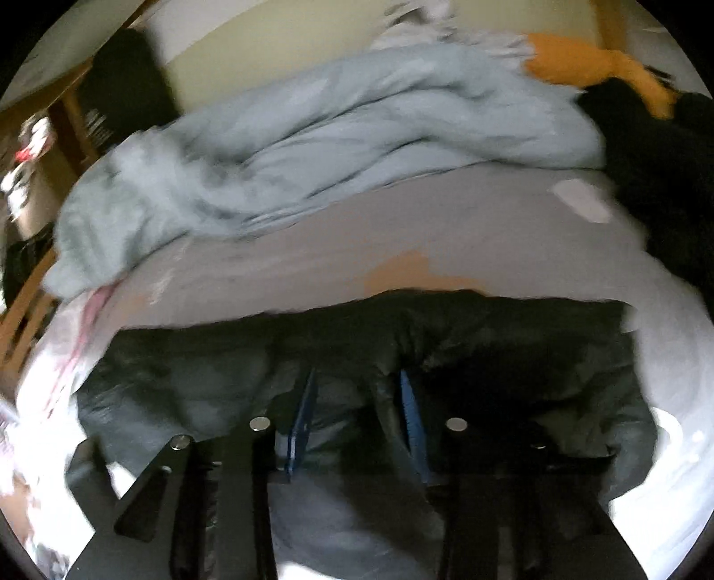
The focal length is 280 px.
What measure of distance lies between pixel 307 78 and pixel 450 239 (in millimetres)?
375

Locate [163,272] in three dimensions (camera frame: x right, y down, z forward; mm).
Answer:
(-425, -64, 495)

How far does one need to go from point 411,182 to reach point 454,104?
0.159 m

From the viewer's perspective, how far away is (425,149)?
412mm

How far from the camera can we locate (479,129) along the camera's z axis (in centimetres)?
33.6

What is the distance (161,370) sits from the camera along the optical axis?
0.220 m

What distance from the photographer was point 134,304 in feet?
1.487

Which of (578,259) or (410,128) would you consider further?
(410,128)

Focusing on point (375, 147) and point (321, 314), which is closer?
point (321, 314)

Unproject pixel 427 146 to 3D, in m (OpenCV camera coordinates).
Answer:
(0.124, -0.270, 0.410)

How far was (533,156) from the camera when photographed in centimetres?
34.1

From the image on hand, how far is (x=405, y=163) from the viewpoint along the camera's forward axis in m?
0.419

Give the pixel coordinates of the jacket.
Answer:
[513, 357]

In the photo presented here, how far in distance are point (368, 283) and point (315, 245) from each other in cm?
11.9

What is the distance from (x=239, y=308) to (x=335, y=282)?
14.2 centimetres

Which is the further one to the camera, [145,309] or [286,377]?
[145,309]

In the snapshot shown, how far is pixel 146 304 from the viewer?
1.428 feet

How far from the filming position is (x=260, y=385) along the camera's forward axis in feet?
0.637
